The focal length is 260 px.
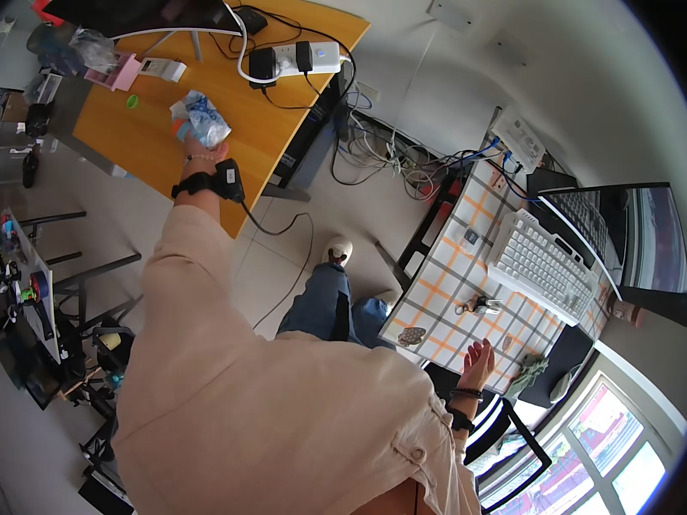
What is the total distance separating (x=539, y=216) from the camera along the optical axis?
0.45m

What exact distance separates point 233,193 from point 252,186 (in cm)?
13.5

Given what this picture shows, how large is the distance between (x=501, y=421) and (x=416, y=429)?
0.85 metres

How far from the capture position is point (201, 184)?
326mm

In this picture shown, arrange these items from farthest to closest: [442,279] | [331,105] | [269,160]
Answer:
[331,105]
[442,279]
[269,160]

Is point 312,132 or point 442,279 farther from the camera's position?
point 312,132

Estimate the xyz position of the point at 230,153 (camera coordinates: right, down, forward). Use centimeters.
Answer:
(-21.5, -20.7, 45.2)

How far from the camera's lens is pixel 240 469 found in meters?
0.11

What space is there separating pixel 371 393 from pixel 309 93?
1.661 feet

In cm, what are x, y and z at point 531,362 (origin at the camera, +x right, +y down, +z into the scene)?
(50.2, 26.2, 51.8)

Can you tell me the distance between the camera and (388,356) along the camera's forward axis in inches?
11.74

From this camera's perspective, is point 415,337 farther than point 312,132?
No

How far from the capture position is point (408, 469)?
16.2cm

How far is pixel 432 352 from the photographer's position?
54.8cm

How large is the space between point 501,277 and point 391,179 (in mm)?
732

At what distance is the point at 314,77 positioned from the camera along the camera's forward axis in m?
0.42

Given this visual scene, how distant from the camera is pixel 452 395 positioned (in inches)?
16.89

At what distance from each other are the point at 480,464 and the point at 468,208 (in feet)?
6.17

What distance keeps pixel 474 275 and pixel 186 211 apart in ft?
1.78

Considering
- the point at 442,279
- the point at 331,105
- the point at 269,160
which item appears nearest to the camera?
the point at 269,160

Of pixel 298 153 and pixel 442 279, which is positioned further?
pixel 298 153

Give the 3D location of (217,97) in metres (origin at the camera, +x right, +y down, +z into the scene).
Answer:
(-0.256, -0.346, 0.437)

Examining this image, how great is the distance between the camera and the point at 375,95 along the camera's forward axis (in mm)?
789
